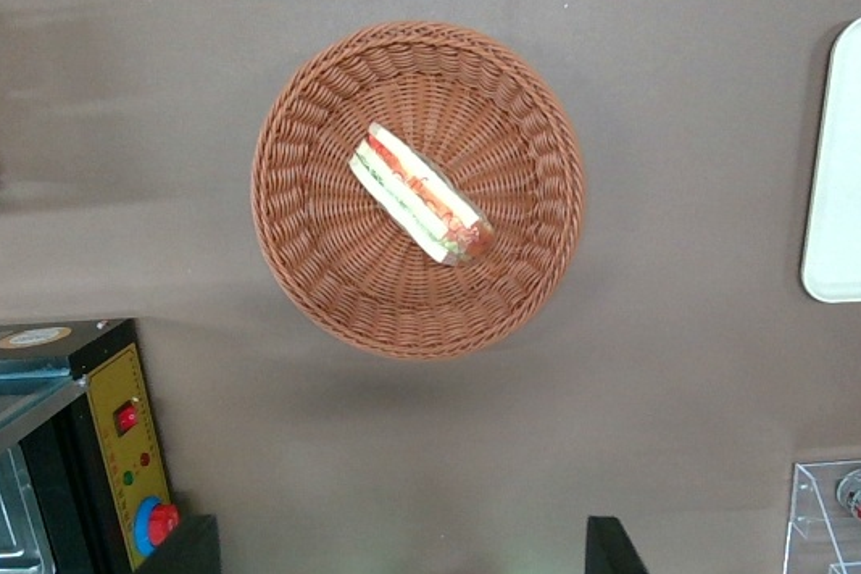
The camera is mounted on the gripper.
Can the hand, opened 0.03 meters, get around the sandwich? No
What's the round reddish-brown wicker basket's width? Approximately 0.29 meters
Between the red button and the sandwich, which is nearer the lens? The sandwich
